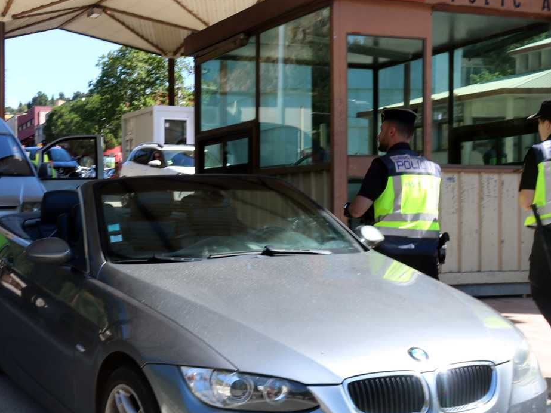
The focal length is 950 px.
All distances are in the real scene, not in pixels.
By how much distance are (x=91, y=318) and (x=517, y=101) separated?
7468mm

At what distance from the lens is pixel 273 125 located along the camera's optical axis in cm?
1067

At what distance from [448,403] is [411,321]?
0.40m

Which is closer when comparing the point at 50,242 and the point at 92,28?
the point at 50,242

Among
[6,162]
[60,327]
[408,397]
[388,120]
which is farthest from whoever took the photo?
[6,162]

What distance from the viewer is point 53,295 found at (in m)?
4.67

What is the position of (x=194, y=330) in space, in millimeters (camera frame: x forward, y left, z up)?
(3611, 308, -473)

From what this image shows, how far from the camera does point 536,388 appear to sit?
3.97 meters

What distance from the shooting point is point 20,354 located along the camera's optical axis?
16.8ft

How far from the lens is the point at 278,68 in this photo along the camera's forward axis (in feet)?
34.0

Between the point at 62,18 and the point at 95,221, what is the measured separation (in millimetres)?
27323

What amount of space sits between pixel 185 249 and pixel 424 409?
5.49ft

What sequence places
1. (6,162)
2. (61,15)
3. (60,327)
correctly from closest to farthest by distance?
(60,327) < (6,162) < (61,15)

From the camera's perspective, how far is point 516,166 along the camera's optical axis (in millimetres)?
10322

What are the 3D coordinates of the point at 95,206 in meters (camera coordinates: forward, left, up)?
(4.91, 0.94, 0.00)

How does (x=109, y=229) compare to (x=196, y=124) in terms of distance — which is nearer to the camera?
(x=109, y=229)

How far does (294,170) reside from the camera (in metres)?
10.1

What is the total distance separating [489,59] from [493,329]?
712 centimetres

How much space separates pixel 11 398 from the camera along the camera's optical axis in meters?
5.62

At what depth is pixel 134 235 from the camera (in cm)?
474

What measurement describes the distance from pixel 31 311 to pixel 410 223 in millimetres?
2370

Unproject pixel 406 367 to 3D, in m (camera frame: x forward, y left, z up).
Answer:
(3.51, -0.47, -0.59)

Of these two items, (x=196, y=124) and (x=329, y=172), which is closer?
(x=329, y=172)
